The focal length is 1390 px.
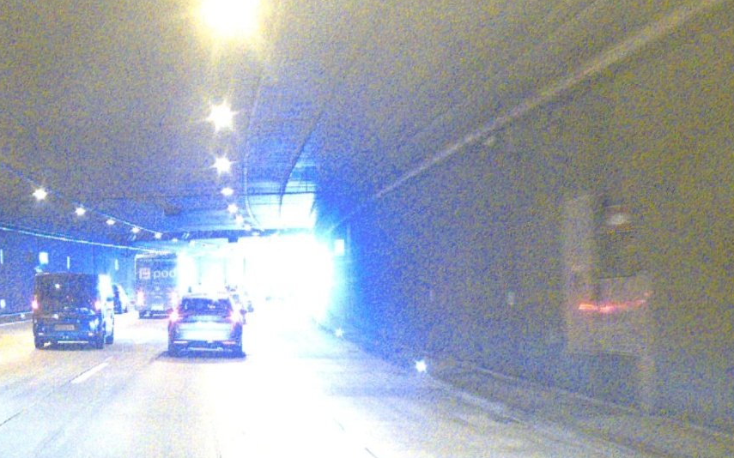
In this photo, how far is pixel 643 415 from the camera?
1642cm

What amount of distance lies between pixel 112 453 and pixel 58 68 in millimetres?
10916

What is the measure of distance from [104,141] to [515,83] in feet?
51.7

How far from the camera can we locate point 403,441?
14.8 meters

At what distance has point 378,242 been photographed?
1691 inches

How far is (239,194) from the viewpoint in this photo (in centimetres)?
5333

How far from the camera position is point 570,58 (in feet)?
64.4

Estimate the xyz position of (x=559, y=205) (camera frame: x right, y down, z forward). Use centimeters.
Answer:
(273, -31, 2037)

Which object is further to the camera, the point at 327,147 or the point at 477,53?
the point at 327,147

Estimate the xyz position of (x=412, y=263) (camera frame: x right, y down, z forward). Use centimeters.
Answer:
(112, 84, 3513)

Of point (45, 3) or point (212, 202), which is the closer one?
point (45, 3)

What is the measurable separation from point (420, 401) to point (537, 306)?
283cm

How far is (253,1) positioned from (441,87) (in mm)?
9754

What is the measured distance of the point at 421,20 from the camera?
20102mm

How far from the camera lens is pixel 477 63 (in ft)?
80.4

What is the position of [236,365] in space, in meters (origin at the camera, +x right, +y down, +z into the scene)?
(-2.71, 2.71, 28.69)

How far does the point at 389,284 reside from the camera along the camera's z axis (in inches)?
1586

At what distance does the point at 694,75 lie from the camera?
14926 millimetres

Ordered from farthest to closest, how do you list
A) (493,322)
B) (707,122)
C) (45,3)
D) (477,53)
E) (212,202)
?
(212,202)
(493,322)
(477,53)
(45,3)
(707,122)

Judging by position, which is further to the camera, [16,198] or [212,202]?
[212,202]

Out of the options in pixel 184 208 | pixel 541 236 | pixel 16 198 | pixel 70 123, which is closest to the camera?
pixel 541 236

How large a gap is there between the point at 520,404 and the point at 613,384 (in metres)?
1.33

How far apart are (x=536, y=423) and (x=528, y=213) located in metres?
5.38
